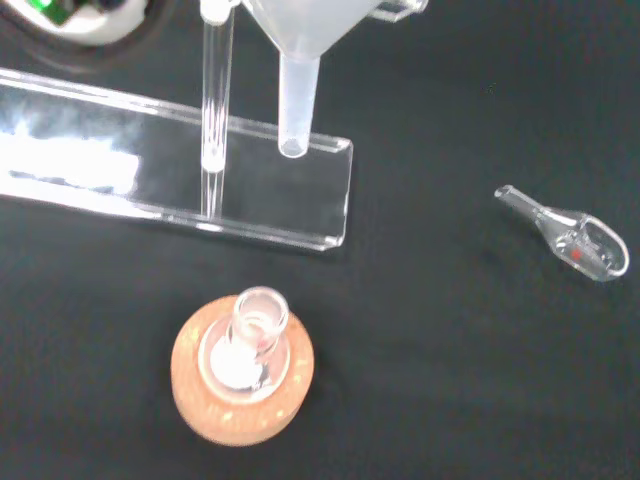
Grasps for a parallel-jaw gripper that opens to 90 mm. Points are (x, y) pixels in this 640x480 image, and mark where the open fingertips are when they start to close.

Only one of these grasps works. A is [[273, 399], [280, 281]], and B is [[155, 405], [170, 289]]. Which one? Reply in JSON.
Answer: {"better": "A", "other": "slips"}

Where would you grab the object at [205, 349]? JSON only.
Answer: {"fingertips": [[198, 307], [310, 329]]}

